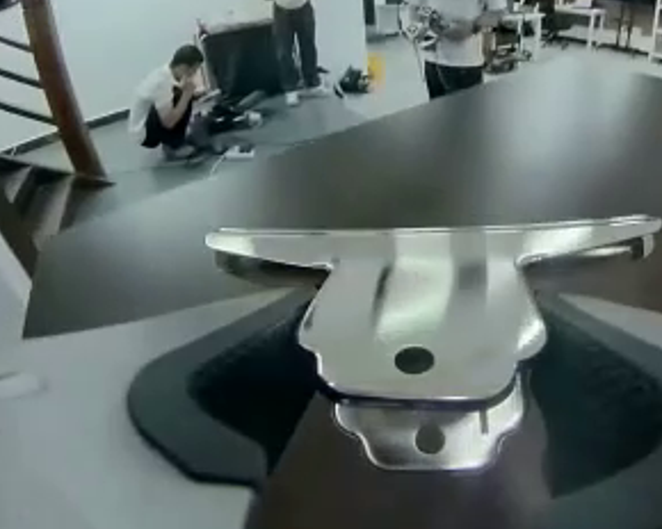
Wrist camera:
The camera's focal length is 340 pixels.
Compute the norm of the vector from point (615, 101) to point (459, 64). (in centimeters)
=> ~115.2 centimeters.
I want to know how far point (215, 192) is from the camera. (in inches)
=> ~16.6 inches.
